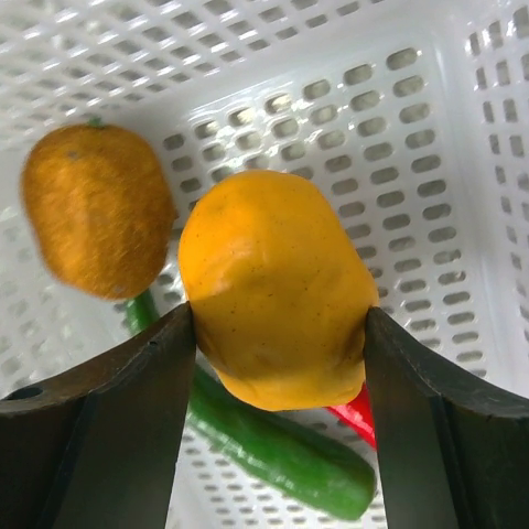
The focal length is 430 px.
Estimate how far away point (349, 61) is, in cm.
15.4
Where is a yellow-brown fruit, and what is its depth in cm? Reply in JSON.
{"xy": [96, 195], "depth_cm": 15.0}
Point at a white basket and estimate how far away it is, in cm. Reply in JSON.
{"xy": [466, 132], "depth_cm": 15.3}
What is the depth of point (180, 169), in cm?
18.4
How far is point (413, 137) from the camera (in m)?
0.160
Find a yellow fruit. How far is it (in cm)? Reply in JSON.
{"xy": [282, 291], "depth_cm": 12.4}
